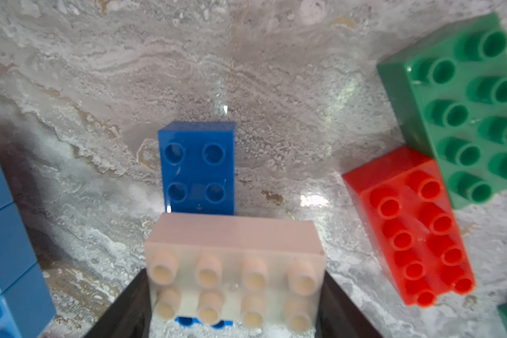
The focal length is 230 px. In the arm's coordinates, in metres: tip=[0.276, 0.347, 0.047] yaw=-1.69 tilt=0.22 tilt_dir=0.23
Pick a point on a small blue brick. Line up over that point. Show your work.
Small blue brick: pixel (198, 168)
Spot straight below the gripper: (231, 282)
Gap right in the image ≈ -0.015 m
Gap up in the image ≈ 0.041 m
Image right, in the arm's axes = (cos(yaw), sin(yaw)) = (cos(-1.69), sin(-1.69)) = (-0.119, -0.993)
Image up, in the arm's axes = (-sin(yaw), cos(yaw)) = (0.993, -0.119)
Move = gap right * image right + gap up * image up = -0.015 * (-0.119, -0.993) + 0.041 * (0.993, -0.119) = (0.042, 0.010) m
Goal = tip + move = (0.276, 0.347) + (0.042, 0.010) = (0.318, 0.357) m
Distance to move = sqrt(0.042^2 + 0.010^2) = 0.043 m
Lined up already (within 0.02 m)? 0.043 >= 0.02, so no
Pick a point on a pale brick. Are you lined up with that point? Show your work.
Pale brick: pixel (236, 244)
Spot straight below the gripper: (231, 282)
Gap right in the image ≈ 0.002 m
Gap up in the image ≈ 0.021 m
Image right, in the arm's axes = (cos(yaw), sin(yaw)) = (cos(-1.69), sin(-1.69)) = (-0.119, -0.993)
Image up, in the arm's axes = (-sin(yaw), cos(yaw)) = (0.993, -0.119)
Move = gap right * image right + gap up * image up = 0.002 * (-0.119, -0.993) + 0.021 * (0.993, -0.119) = (0.021, -0.004) m
Goal = tip + move = (0.276, 0.347) + (0.021, -0.004) = (0.297, 0.343) m
Distance to move = sqrt(0.021^2 + (-0.004)^2) = 0.021 m
Lined up (within 0.02 m)? 0.021 >= 0.02, so no
